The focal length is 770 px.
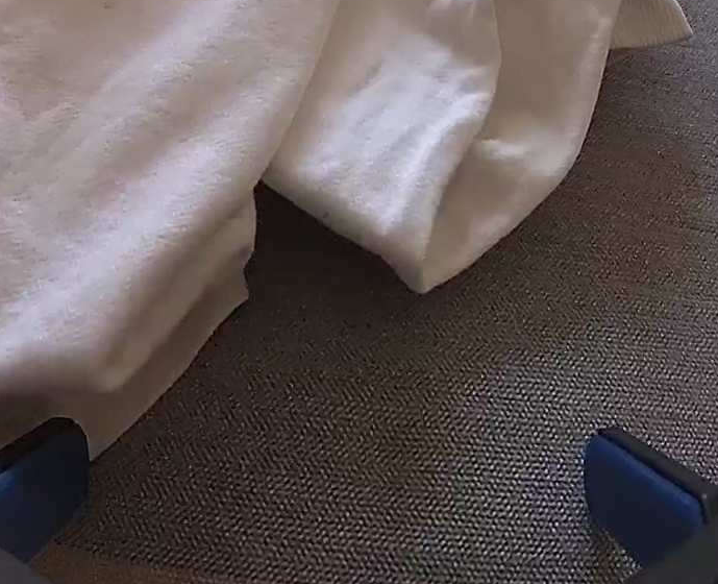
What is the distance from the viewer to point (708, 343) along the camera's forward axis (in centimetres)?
17.4

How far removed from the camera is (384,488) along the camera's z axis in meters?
0.154

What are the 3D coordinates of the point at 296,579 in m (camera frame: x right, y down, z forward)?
(-0.012, 0.056, 0.143)

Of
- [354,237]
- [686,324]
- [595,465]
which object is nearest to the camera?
[595,465]

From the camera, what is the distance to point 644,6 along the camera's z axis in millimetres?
202

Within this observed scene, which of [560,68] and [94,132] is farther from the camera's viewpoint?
[560,68]

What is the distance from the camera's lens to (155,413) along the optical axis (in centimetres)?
15.8

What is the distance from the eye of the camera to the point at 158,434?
0.156 meters

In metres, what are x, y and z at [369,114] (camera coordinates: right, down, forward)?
(0.002, -0.039, 0.170)

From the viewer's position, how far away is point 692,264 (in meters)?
0.185

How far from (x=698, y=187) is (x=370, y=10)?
0.331 feet

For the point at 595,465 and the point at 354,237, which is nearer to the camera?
the point at 595,465

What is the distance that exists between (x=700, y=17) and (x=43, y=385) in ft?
0.766

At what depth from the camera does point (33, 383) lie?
117 millimetres

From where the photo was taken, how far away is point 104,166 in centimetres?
13.6

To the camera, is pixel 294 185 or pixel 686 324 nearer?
pixel 294 185

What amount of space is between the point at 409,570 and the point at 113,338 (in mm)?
72

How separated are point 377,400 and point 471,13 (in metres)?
0.098

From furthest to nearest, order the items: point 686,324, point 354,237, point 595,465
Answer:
point 686,324 > point 354,237 > point 595,465

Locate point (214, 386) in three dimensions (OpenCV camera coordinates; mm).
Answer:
(-31, 20, 162)

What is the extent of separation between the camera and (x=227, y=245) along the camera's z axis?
5.62 inches

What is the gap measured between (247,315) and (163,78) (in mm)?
55
